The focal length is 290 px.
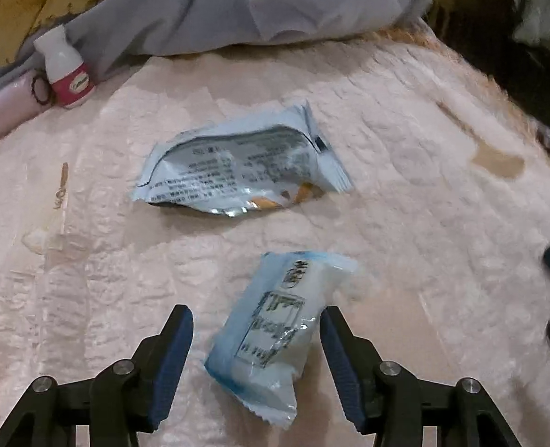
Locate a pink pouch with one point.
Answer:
(4, 113)

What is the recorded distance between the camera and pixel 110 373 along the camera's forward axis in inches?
2.59

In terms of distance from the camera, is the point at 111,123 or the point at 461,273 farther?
the point at 111,123

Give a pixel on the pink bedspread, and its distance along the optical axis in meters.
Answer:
(25,313), 0.132 meters

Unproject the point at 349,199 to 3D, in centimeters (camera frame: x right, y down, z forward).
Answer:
(4.7, -1.5, 18.0)

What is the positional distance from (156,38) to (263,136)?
0.217m

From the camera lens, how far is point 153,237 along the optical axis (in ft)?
0.546

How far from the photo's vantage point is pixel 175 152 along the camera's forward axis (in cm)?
16.4

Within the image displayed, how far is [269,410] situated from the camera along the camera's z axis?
9.1 cm

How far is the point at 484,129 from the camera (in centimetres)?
21.2

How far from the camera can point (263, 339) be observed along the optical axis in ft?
0.344

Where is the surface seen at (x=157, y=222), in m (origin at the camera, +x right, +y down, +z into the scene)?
(-0.074, -0.001, 0.172)

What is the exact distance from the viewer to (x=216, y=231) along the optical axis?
0.168 metres

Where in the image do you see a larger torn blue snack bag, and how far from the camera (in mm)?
[241, 169], 176 mm

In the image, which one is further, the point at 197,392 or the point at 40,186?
the point at 40,186

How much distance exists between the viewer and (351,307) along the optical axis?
138 mm

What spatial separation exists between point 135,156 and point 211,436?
0.651ft

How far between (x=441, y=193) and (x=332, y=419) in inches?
6.14

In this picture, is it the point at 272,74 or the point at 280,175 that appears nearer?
the point at 280,175

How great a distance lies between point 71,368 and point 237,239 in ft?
0.392

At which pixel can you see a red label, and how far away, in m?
(72,86), 0.254 m
